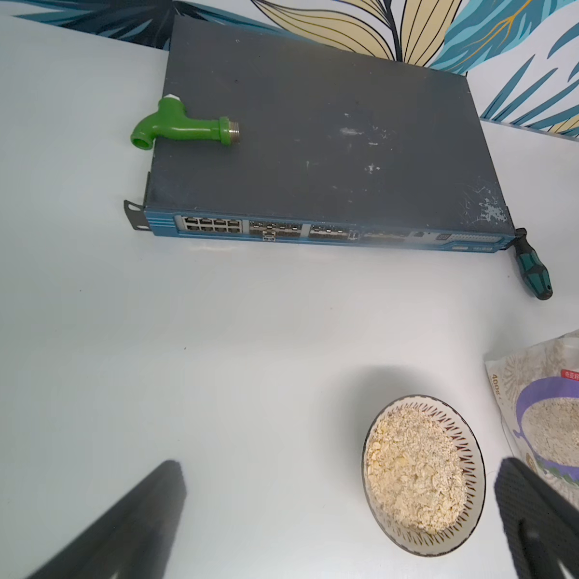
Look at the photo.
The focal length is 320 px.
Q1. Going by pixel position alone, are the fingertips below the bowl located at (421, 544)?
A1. no

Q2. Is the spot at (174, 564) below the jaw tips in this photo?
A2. yes

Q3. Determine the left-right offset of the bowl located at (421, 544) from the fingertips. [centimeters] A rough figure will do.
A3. 7 cm right

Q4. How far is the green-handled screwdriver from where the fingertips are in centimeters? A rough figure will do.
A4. 44 cm

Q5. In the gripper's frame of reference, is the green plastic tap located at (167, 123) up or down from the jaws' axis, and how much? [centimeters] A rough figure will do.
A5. 8 cm up

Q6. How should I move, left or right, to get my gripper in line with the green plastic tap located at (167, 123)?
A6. left

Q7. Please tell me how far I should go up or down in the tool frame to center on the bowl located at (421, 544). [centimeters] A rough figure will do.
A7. 20 cm down

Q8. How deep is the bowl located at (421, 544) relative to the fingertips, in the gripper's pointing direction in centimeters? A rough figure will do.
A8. 8 cm

